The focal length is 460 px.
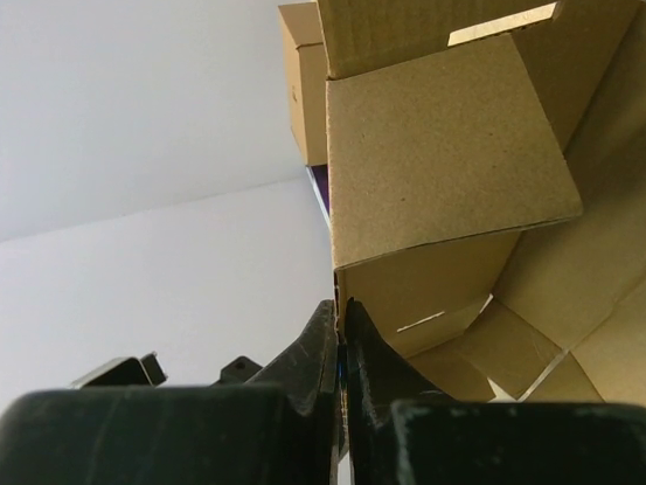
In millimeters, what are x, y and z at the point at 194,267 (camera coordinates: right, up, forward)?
(-254, -49, 924)

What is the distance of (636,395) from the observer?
19.2cm

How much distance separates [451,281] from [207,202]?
0.828 m

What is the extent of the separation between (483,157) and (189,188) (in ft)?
2.926

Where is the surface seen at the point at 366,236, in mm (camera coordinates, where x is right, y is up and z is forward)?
(10, 1, 103)

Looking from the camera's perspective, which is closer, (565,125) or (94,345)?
(565,125)

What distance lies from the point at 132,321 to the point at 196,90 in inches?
17.59

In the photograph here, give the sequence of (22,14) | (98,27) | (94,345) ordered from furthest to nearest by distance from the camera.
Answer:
(94,345)
(98,27)
(22,14)

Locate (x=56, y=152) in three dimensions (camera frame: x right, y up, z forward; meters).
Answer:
(-0.418, 0.141, 0.744)

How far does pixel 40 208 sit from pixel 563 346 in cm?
90.7

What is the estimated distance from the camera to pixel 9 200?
2.681 ft

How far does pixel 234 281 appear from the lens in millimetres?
915

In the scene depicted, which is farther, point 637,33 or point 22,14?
point 22,14

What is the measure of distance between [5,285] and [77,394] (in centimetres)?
103.5

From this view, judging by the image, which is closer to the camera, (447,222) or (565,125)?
(447,222)

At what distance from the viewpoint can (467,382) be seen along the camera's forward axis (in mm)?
247

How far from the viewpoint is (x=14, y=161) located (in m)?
0.738

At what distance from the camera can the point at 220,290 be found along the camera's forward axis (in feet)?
2.977

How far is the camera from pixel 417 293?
0.692 feet

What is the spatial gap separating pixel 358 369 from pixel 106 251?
0.945 metres

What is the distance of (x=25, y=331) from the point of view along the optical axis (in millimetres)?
858

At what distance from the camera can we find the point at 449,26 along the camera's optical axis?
4.34 inches

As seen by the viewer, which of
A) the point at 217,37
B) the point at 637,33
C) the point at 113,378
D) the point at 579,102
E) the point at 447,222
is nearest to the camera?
the point at 447,222
